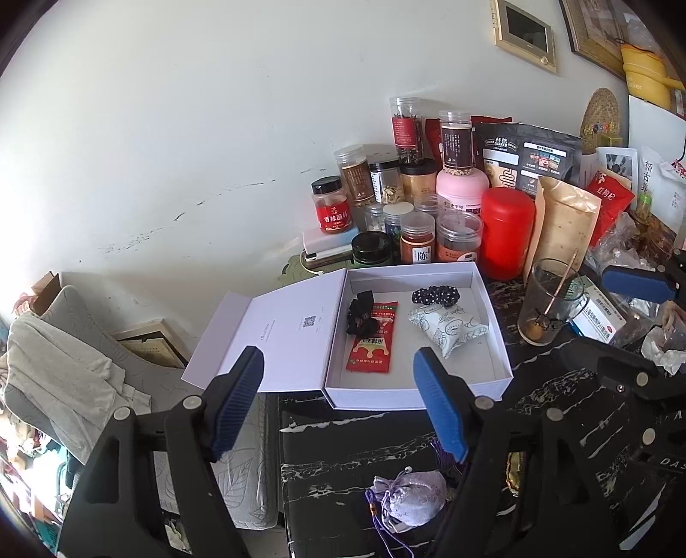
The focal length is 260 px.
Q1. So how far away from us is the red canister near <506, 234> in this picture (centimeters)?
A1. 37.8 centimeters.

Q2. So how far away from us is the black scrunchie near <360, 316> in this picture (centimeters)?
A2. 41.4 centimeters.

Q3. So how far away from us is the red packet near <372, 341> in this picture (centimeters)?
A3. 38.5 centimeters.

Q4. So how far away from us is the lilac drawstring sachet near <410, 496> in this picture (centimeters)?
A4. 18.2 centimeters.

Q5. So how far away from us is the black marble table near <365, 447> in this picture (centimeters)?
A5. 27.4 centimeters.

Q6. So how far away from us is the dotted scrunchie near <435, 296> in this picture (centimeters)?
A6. 37.1 centimeters.

